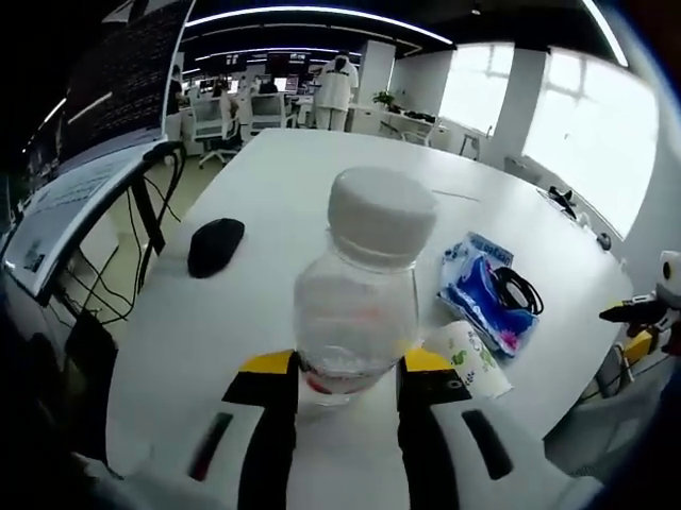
Please tell me the depth of the blue plastic packet located at [484, 290] as seen from the camera.
A: 24.0 centimeters
B: 47.2 centimeters
C: 92.9 centimeters
D: 12.2 centimeters
Answer: A: 24.0 centimeters
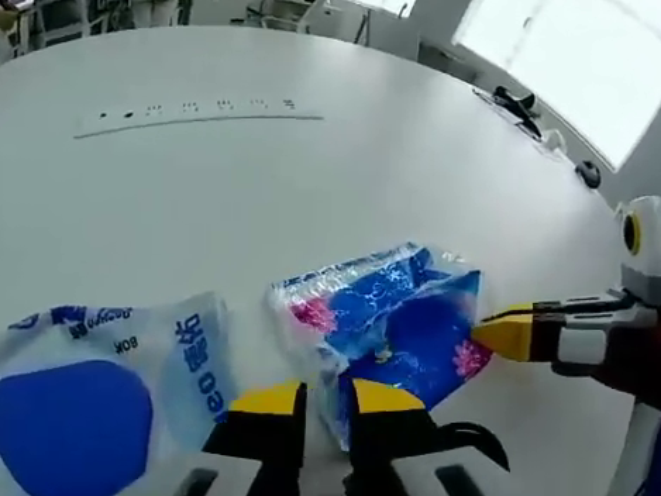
Please tell me the depth of the socket strip located at [199, 114] as seen from the camera.
A: 27.6 centimeters
B: 15.6 centimeters
Answer: A: 27.6 centimeters
